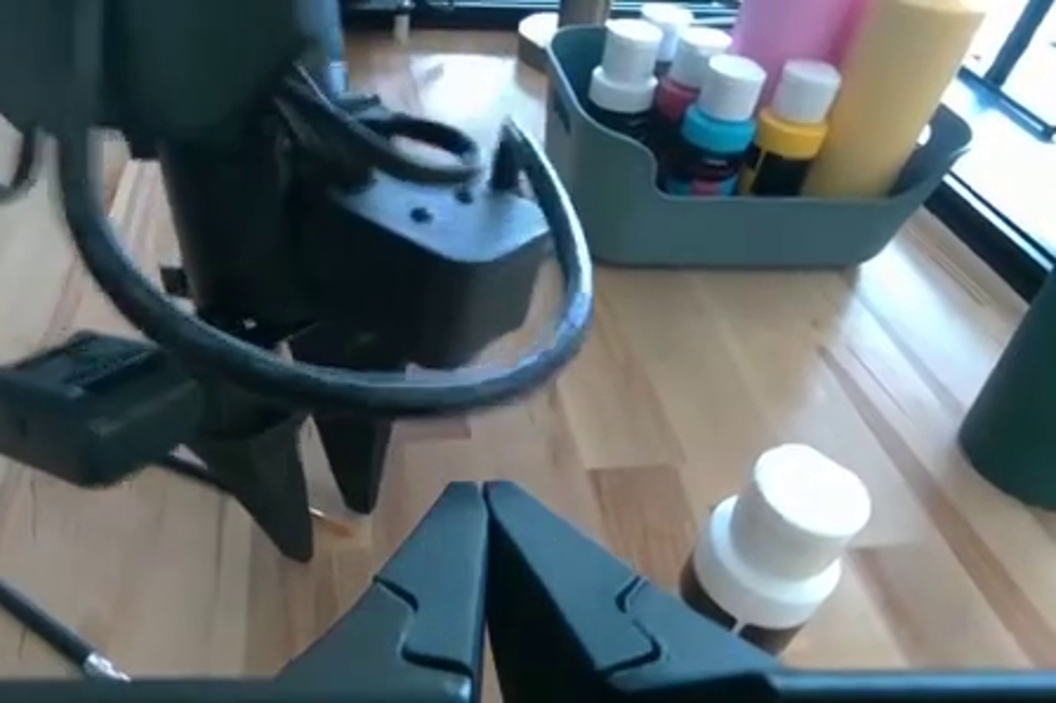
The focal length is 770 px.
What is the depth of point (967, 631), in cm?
26.8
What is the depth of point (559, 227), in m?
0.194
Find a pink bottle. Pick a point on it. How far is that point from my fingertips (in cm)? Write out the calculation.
Where the fingertips would meet: pixel (495, 507), depth ≈ 10.9 cm
Pink bottle: pixel (795, 8), depth ≈ 36.2 cm
Forward = object depth - fingertip depth = 36.2 - 10.9 = 25.3 cm
Right of the fingertips ≈ 16.8 cm
Down from the fingertips ≈ -19.4 cm
Total distance = √(forward² + right² + down²) = √(25.3² + 16.8² + (-19.4)²) = 36.0 cm
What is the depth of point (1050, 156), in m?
2.407
